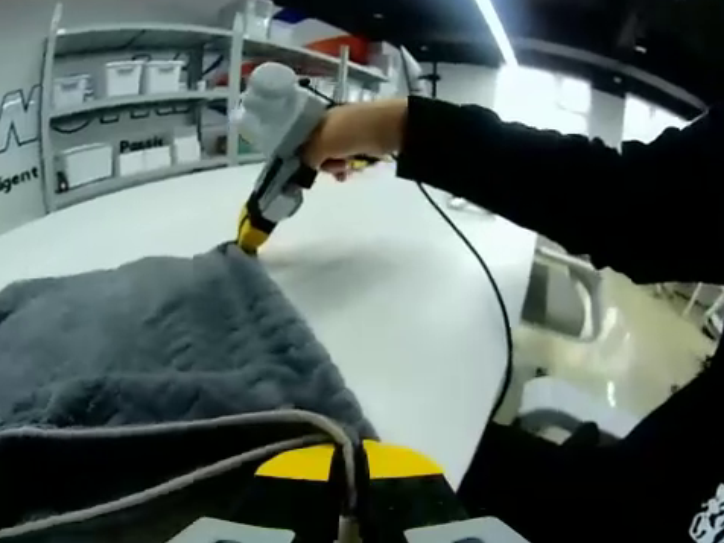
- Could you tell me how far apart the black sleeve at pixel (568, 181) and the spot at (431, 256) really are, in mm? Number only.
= 204
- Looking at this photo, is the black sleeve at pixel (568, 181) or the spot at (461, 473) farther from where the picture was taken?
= black sleeve at pixel (568, 181)
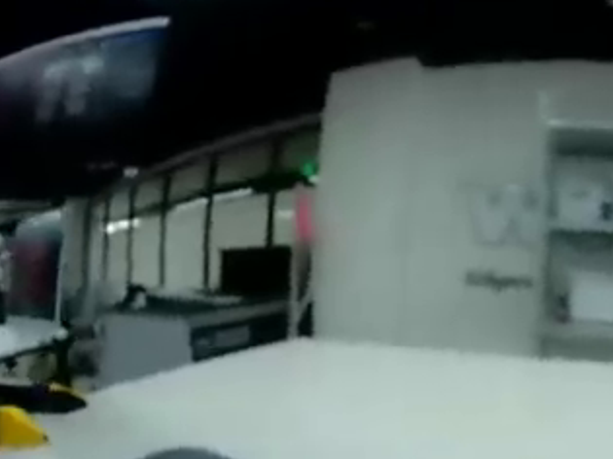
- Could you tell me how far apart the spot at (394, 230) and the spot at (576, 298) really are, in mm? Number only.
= 1379
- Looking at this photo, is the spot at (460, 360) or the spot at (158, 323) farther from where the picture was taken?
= spot at (158, 323)
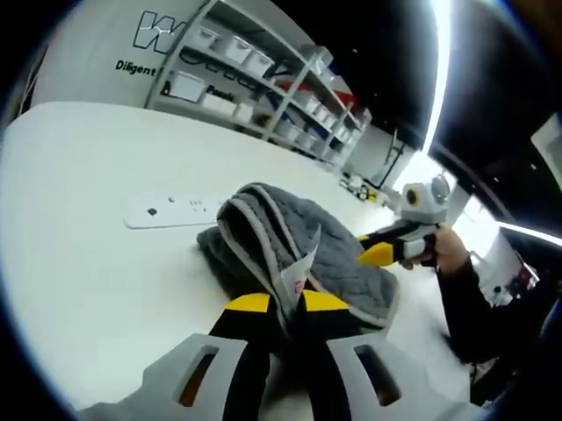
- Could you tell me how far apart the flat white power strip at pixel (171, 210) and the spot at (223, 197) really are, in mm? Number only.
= 92
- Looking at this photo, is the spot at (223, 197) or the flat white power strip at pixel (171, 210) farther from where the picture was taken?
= spot at (223, 197)
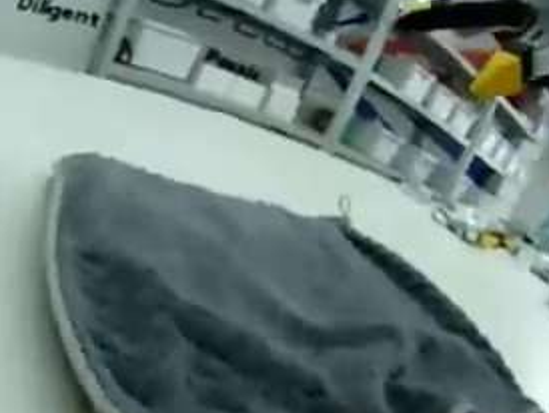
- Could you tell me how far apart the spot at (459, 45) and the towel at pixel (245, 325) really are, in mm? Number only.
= 4610
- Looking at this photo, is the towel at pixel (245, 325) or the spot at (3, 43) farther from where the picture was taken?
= spot at (3, 43)
